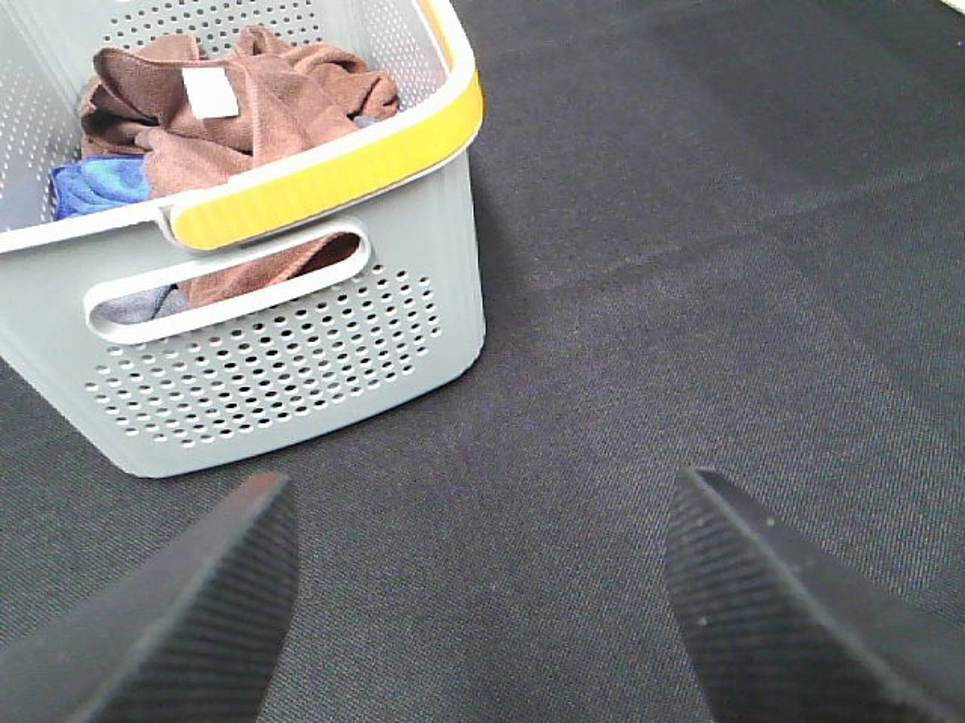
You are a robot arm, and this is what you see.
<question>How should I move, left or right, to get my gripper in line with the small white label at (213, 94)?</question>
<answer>left</answer>
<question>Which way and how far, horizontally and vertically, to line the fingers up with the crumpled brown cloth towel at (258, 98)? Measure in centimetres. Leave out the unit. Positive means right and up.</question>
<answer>(-13.1, +4.1)</answer>
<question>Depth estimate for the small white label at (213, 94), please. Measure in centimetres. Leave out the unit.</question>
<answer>46.8</answer>
